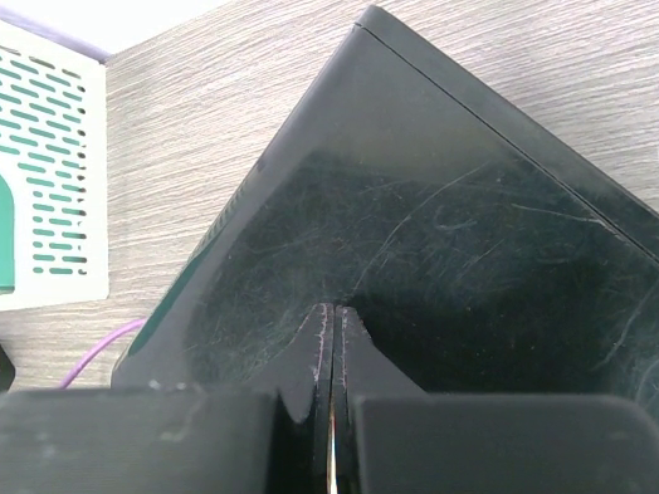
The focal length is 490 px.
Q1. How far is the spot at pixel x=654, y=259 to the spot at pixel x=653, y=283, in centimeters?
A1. 0.5 cm

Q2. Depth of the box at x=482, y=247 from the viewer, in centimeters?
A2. 13.1 cm

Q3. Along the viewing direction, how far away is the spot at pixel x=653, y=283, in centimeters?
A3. 10.9 cm

